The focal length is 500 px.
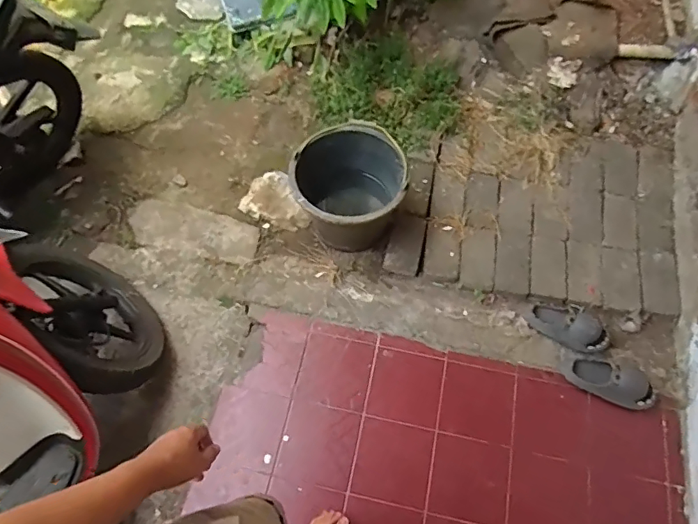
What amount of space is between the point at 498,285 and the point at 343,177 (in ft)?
1.929

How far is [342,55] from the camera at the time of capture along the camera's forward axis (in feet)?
6.745

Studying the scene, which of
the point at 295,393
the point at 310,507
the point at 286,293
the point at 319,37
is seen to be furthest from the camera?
the point at 319,37

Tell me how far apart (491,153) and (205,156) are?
1.041 m

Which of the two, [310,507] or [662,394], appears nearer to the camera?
[310,507]

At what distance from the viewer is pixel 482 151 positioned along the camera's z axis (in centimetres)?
179.2

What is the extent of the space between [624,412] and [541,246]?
542 millimetres

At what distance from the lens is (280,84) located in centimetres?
198.8

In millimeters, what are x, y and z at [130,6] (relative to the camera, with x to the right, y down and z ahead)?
(-1026, -1200, 2320)

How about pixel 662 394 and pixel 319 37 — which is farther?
pixel 319 37

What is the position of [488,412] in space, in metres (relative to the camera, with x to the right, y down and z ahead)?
(0.383, 0.414, 1.363)

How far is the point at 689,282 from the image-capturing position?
151.9 cm

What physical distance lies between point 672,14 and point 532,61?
667 mm

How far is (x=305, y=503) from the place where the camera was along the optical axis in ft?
4.190

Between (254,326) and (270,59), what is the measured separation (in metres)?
1.127

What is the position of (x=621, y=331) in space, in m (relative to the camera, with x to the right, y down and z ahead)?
(0.819, 0.208, 1.488)

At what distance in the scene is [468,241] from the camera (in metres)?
1.609

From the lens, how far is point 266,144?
186.9 cm

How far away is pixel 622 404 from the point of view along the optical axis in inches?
53.20

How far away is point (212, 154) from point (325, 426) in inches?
41.79

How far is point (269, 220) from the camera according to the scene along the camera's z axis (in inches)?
66.32

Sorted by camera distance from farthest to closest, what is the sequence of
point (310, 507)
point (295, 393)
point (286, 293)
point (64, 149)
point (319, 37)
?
point (319, 37), point (64, 149), point (286, 293), point (295, 393), point (310, 507)

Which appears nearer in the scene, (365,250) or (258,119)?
(365,250)
